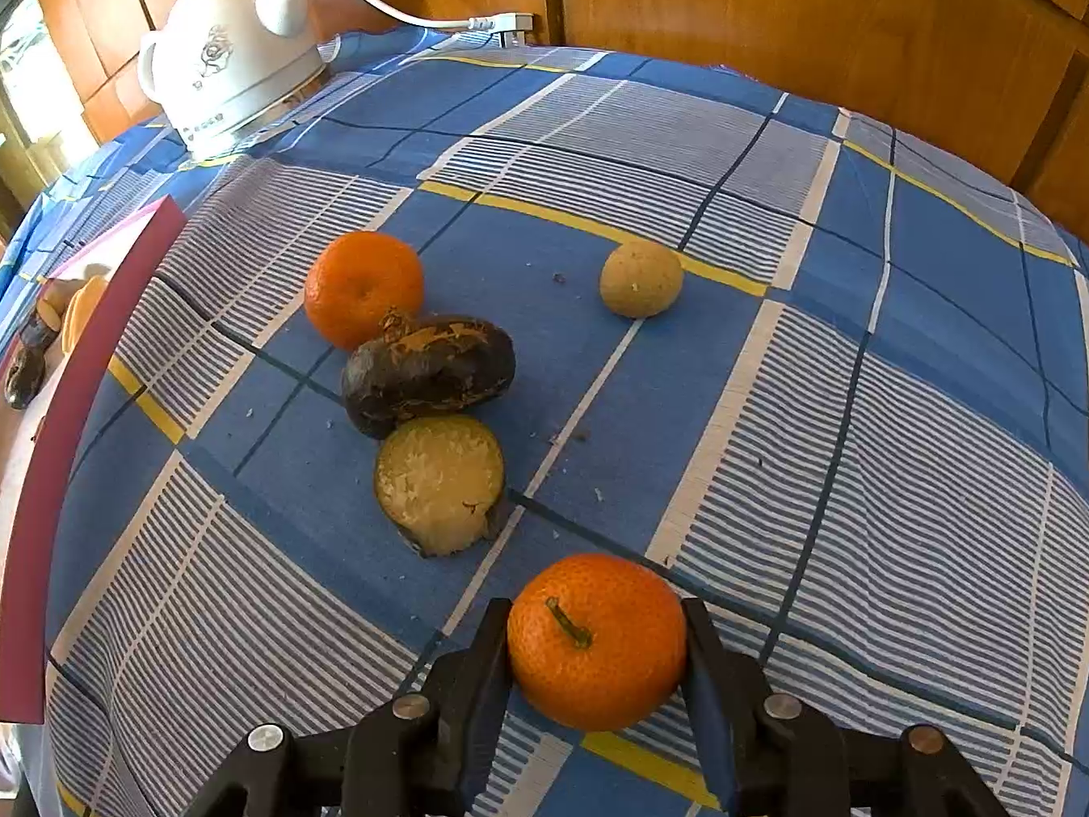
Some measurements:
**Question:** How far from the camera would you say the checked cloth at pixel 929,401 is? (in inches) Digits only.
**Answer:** 5.8

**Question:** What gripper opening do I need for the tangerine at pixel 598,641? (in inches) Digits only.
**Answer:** 1.5

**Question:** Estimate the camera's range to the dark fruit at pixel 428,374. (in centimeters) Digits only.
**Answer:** 10.7

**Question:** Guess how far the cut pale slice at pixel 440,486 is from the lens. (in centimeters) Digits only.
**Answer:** 11.4

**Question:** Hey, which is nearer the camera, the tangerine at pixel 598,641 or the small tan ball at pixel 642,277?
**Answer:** tangerine

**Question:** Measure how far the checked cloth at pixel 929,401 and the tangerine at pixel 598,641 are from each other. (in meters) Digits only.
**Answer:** 0.144

